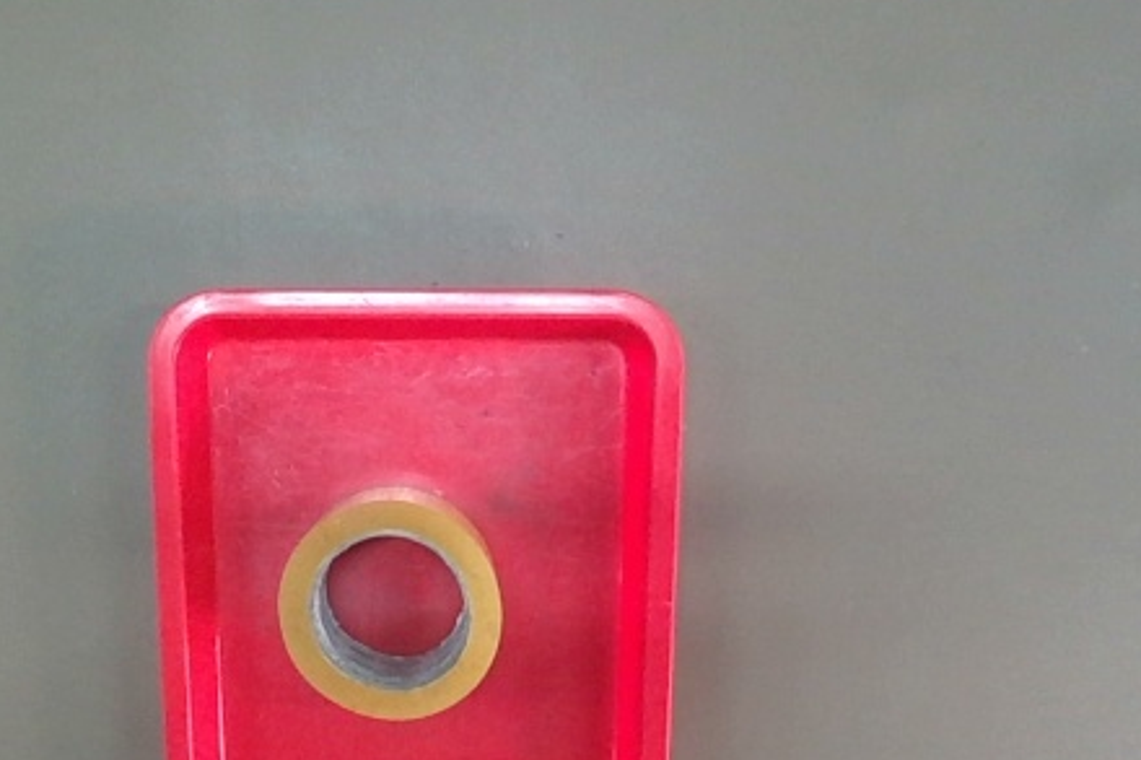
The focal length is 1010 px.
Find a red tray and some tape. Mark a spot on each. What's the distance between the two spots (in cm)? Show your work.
Red tray: pixel (517, 416), depth ≈ 52.5 cm
Tape: pixel (374, 683), depth ≈ 50.7 cm
Gap across the image ≈ 15.5 cm
Depth gap = 52.5 - 50.7 = 1.8 cm
Total distance = √(gap across the image² + depth gap²) = √(15.5² + 1.8²) = 15.6 cm
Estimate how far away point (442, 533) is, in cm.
49.1
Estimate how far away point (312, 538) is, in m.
0.493
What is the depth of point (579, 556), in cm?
53.7
